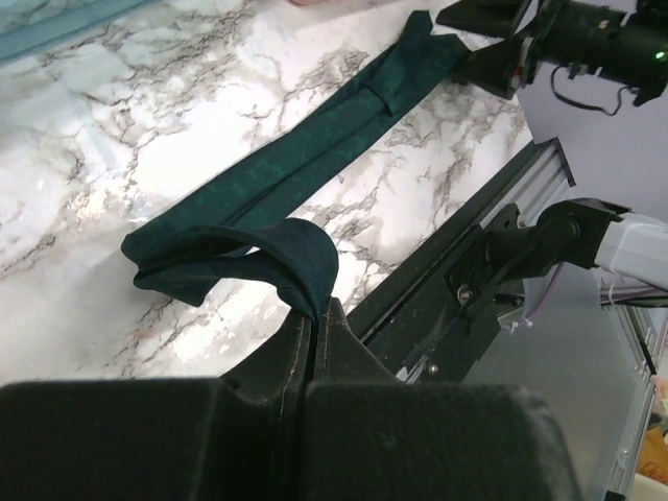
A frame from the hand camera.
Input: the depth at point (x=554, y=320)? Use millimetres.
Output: about 620 mm
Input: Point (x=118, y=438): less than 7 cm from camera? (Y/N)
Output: Y
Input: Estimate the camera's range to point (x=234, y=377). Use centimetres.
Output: about 7.8 cm
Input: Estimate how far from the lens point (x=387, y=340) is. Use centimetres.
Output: about 40.7 cm
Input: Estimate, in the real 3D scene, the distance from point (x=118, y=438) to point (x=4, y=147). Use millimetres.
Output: about 282 mm
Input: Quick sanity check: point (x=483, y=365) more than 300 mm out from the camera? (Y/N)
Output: Y
